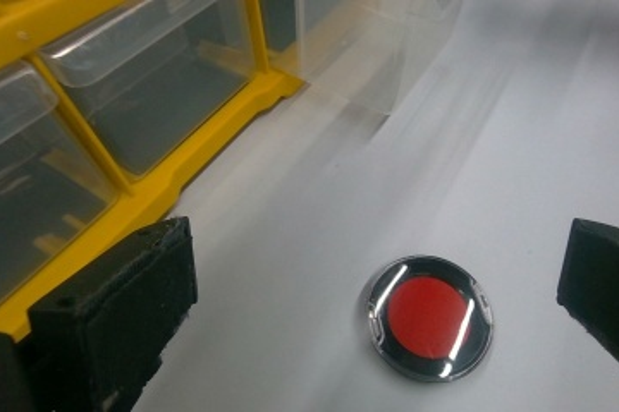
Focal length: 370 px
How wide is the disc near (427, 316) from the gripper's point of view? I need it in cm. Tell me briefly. Roughly 6.1 cm.
